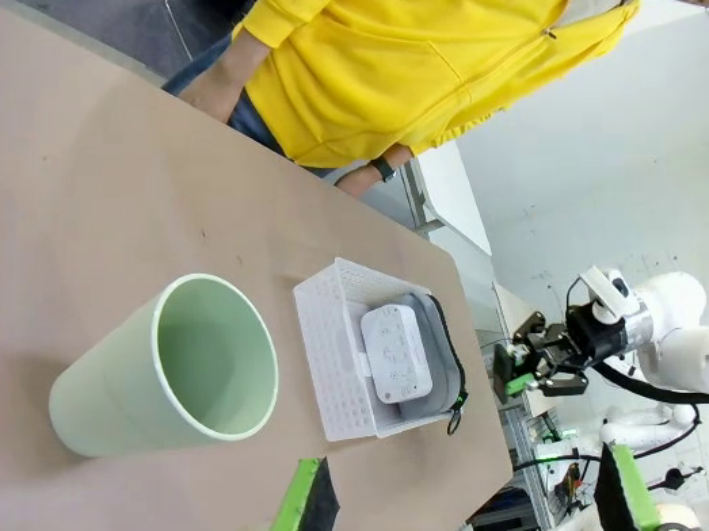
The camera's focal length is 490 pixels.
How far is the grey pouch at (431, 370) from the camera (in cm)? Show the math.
Actual size ≈ 17.7 cm
Edge pixels: (429, 296), (433, 415)
Size in pixels = √((433 − 429)² + (415 − 296)²) = 119 px
Distance from the camera = focal length × actual size / size in pixels = 490 × 17.7 / 119 = 72.9 cm
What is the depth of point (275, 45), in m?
0.60
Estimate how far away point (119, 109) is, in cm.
38.8
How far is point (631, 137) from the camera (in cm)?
297.3
